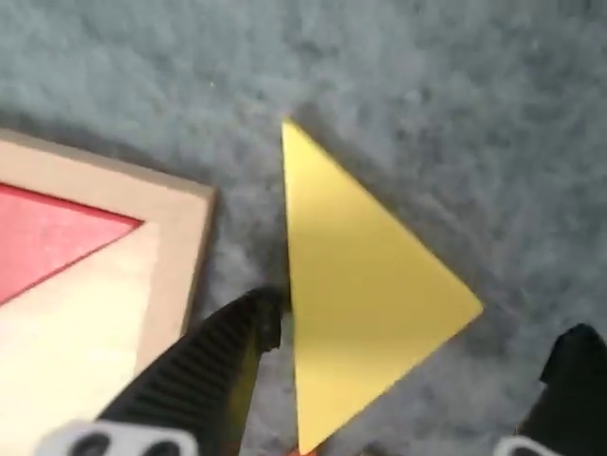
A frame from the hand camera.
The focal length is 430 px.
- Need depth of the surface at (272, 62) from the camera.
1. 18 cm
2. 10 cm
- 2
- Distance of the surface at (252, 371) from camera < 6 cm?
1. No
2. Yes
- 1
- Where along the depth axis is the surface at (211, 203), counting from the camera?
1. 2 cm
2. 5 cm
3. 22 cm
4. 10 cm
- 4
- From where this photo was taken, how far away is the surface at (141, 190)?
1. 15 cm
2. 10 cm
- 2
- Estimate how far from the lens the surface at (274, 169) is.
1. 10 cm
2. 16 cm
- 1
- How far is it from the surface at (252, 371) over to the surface at (211, 203)?
1. 4 cm
2. 7 cm
- 1
